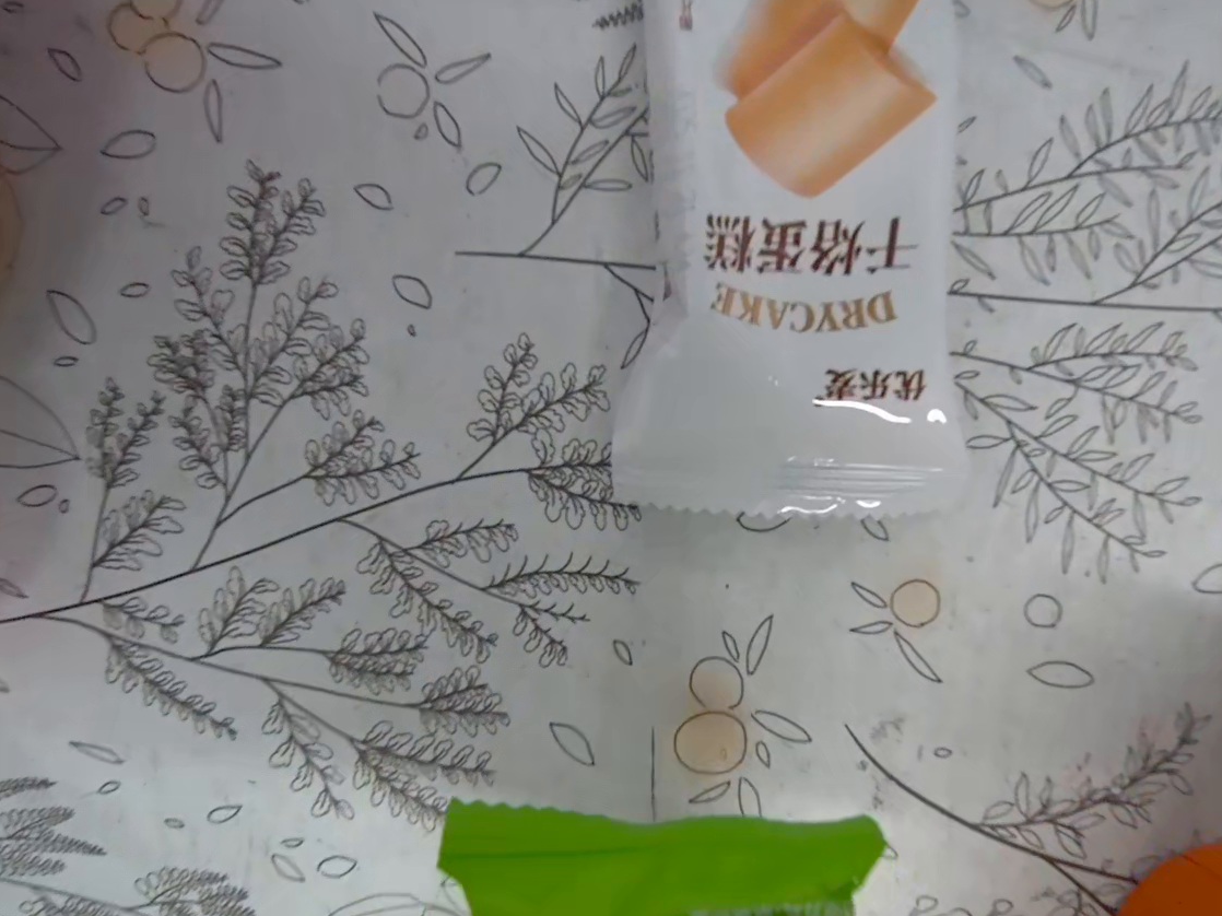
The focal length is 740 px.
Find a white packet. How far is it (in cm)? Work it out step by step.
Position in the image: (788, 407)
Opposite edges: (657, 209), (949, 209)
Apparent span = 949 - 657 = 292 px
Actual span: about 4.2 cm
Distance from the camera = focal length * actual span / apparent span = 740 * 4.2 / 292 = 10.6 cm
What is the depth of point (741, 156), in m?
0.106
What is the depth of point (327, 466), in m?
0.123
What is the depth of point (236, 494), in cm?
12.3
